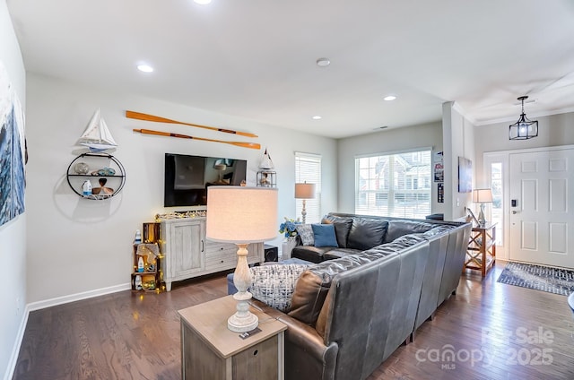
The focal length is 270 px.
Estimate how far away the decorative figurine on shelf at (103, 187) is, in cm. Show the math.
Opposite edges: (92, 190), (113, 190)
Physical size ≈ 27.8 cm
Size in the image = 113 - 92 = 21 px
Depth = focal length · physical size / size in the image = 270 · 27.8 / 21 = 357.4 cm
